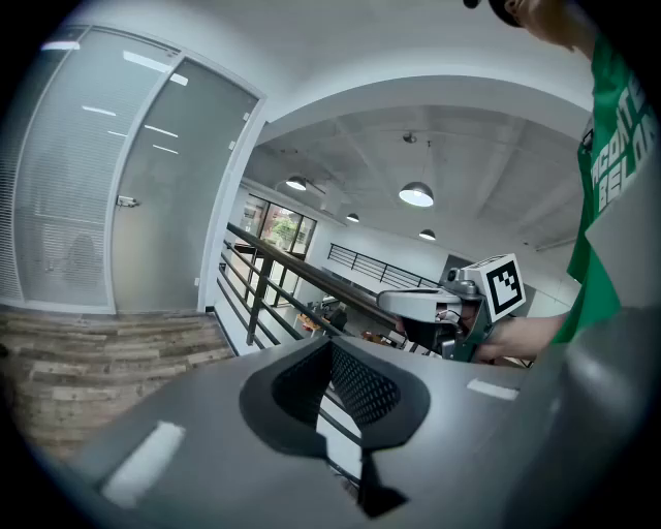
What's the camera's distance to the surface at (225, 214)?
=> 4.3 ft
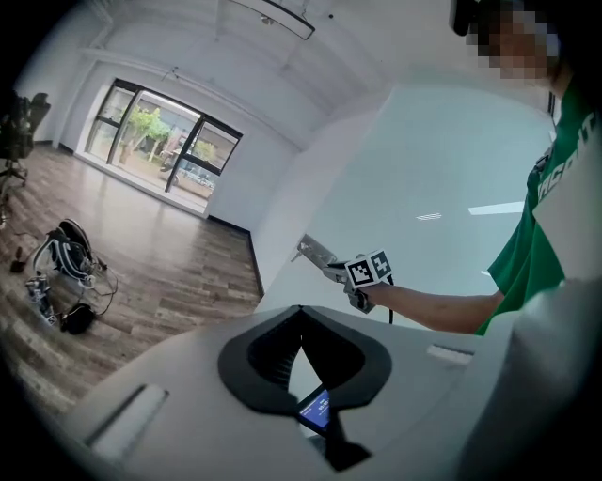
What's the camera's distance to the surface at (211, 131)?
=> 6.9 ft
